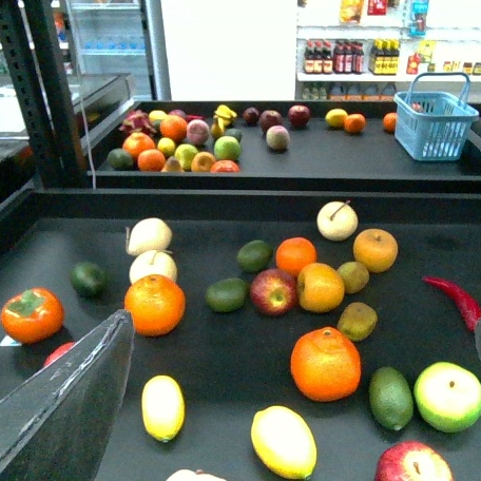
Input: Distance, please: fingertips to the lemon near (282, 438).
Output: Roughly 449 mm.
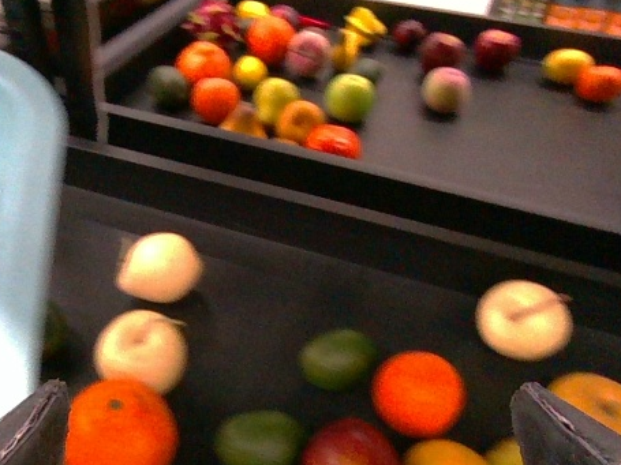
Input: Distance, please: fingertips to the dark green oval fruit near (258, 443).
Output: Roughly 378 mm.
